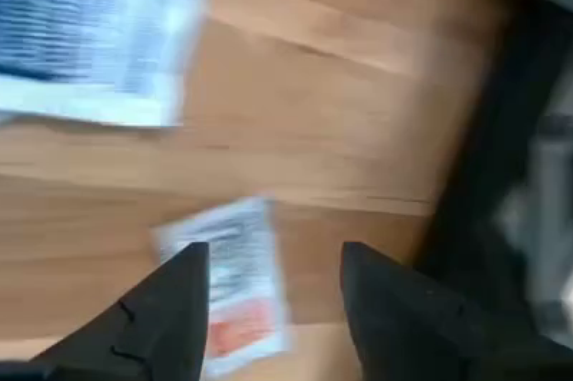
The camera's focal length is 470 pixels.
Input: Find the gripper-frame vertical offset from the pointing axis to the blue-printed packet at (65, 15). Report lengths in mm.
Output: up 54
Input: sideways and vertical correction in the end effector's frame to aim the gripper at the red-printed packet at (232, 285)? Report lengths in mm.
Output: left 12, then down 28
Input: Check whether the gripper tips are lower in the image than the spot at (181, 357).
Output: no
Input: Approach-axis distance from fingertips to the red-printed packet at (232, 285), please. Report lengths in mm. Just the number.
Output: 30
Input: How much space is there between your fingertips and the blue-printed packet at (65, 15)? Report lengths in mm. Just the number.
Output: 73
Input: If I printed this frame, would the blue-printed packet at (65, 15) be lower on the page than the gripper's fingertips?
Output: no
